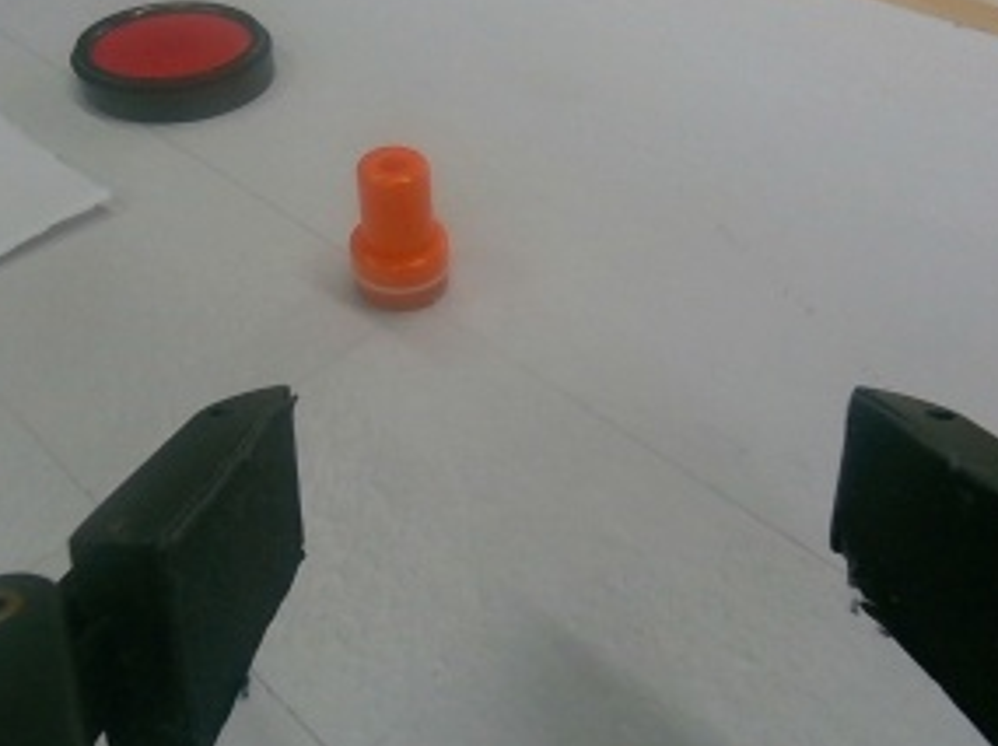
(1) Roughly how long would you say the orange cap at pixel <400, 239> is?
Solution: I'd say 4 centimeters.
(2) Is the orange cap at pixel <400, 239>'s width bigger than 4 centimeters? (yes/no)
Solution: no
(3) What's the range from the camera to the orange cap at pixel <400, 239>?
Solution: It's 19 centimeters away.
